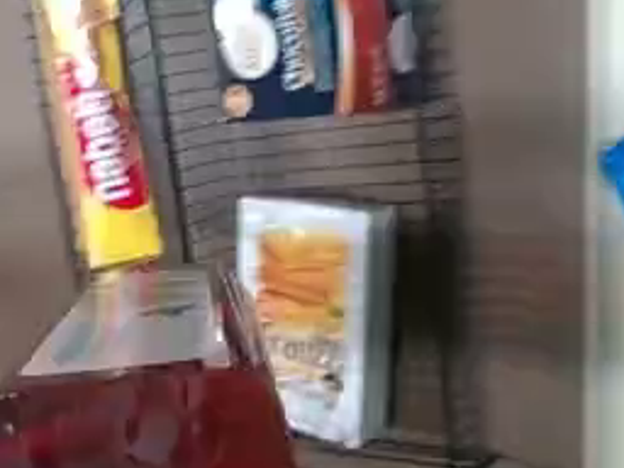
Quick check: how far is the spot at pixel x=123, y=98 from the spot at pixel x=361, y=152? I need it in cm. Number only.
21.2
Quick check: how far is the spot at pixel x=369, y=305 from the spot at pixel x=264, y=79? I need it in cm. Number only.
15.5
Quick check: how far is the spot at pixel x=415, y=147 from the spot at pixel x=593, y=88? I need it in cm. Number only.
11.2
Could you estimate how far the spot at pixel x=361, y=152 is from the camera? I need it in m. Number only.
0.633
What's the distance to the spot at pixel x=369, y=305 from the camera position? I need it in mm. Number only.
606
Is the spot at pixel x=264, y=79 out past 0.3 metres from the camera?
yes
